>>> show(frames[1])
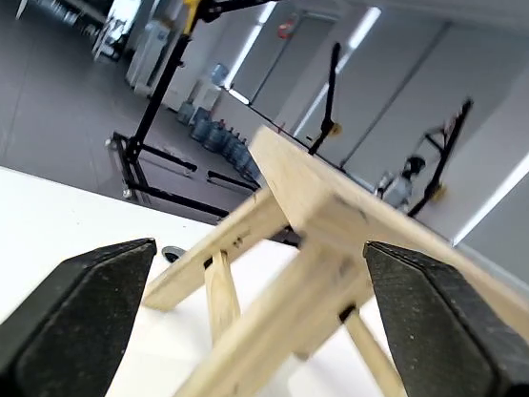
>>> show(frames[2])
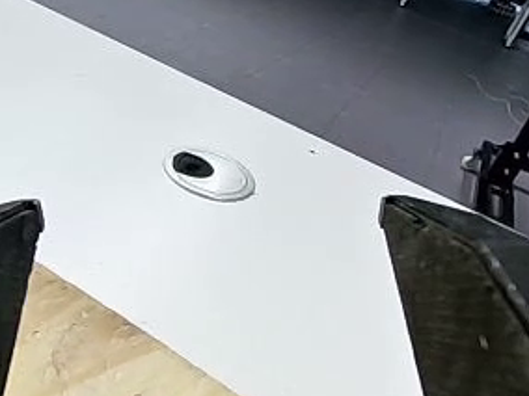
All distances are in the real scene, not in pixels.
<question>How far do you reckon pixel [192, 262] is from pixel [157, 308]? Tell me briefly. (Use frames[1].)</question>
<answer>Estimated: 7.9 cm.</answer>
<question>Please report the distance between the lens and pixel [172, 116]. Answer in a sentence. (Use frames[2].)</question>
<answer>It's 39.7 cm away.</answer>
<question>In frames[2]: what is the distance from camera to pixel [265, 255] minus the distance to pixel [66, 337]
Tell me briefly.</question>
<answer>12.4 cm.</answer>
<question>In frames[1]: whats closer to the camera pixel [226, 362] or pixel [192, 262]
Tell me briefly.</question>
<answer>Pixel [226, 362], it seems.</answer>
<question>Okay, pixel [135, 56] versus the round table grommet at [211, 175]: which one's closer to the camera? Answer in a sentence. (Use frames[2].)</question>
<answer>The round table grommet at [211, 175] sits closer.</answer>
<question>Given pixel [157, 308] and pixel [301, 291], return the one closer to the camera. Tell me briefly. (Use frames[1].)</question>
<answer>Pixel [301, 291], it seems.</answer>
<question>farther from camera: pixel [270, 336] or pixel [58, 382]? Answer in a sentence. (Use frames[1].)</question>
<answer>Pixel [270, 336] sits farther back.</answer>
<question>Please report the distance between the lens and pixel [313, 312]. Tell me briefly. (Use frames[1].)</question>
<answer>14.5 cm from the camera.</answer>
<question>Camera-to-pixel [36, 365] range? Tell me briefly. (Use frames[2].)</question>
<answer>Depth: 15.9 cm.</answer>
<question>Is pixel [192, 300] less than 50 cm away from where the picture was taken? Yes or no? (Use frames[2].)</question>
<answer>yes</answer>
